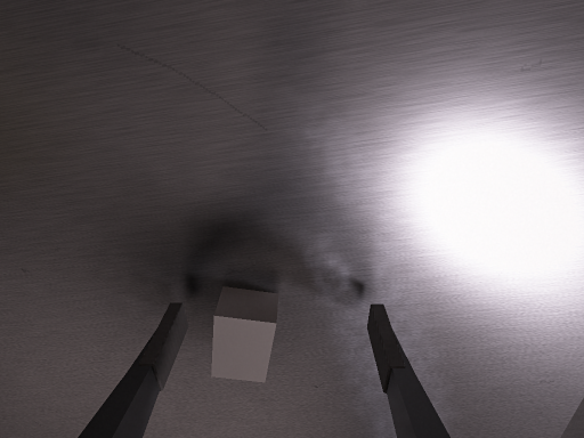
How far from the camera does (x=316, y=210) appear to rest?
124 millimetres

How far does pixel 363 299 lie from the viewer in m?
0.149

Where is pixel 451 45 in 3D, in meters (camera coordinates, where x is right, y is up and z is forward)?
(0.050, 0.054, 0.094)

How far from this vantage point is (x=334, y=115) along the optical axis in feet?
0.346

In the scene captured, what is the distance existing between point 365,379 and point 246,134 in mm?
158

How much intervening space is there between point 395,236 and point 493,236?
4.2 centimetres

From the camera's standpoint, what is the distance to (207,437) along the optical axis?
218mm

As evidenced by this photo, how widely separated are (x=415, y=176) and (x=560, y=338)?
0.432 feet

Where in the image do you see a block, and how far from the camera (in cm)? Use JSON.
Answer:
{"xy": [243, 333], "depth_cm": 13.6}

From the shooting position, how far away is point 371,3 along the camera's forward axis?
90 mm

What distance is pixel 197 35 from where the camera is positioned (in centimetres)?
9.4

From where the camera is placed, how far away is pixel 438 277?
141 mm

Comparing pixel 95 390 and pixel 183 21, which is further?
pixel 95 390

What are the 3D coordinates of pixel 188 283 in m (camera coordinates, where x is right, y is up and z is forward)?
(-0.050, -0.031, 0.145)

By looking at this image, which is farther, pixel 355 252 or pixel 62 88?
pixel 355 252

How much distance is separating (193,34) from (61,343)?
178 millimetres

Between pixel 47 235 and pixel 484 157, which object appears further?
pixel 47 235

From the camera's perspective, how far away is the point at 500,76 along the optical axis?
99 mm
